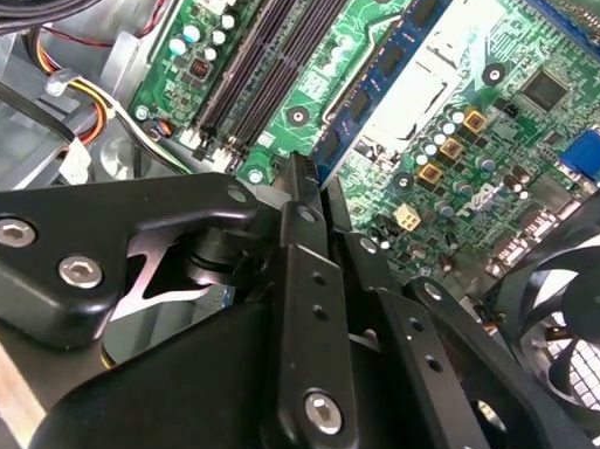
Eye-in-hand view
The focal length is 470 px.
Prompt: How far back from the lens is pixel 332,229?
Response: ~5.2 inches

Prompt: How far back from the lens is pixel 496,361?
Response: ~4.2 inches

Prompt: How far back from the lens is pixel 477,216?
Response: ~11.6 inches

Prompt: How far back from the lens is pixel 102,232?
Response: ~3.2 inches

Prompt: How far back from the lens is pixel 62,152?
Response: ~7.3 inches

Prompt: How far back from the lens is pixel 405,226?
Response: ~11.4 inches

